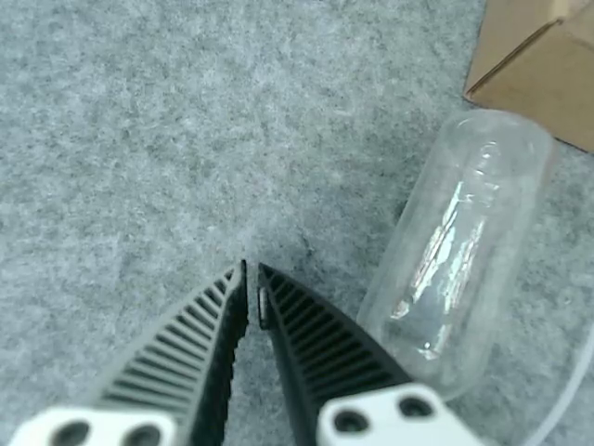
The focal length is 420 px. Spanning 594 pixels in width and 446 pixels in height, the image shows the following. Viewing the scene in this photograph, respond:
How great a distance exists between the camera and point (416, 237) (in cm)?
15.9

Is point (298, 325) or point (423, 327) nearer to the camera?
point (298, 325)

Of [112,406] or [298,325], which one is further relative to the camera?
[298,325]

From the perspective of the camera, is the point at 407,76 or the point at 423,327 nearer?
the point at 423,327

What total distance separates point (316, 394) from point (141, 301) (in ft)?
0.31

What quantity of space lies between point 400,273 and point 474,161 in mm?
53

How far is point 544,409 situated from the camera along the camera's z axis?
0.522 ft

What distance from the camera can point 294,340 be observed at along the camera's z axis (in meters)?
0.09

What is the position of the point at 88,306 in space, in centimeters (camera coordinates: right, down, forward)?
(-7.5, 2.8, 15.1)

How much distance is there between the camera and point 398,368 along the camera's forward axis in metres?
0.08

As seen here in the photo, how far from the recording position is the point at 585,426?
158mm

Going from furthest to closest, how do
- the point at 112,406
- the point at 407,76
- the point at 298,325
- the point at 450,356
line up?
1. the point at 407,76
2. the point at 450,356
3. the point at 298,325
4. the point at 112,406

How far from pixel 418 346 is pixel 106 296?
0.11m

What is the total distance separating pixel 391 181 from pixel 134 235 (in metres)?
0.10

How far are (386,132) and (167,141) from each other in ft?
0.29

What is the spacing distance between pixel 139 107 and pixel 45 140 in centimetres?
3.7

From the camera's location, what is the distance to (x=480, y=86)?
17.0 centimetres

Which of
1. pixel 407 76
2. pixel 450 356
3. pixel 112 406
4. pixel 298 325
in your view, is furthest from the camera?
pixel 407 76

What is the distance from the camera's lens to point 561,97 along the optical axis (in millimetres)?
155

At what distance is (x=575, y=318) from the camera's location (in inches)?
6.57

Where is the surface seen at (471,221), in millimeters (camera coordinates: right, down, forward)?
(66, -2, 158)

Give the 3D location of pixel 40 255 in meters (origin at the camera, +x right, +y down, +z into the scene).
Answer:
(-0.093, 0.010, 0.152)

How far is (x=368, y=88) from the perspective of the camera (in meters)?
0.18
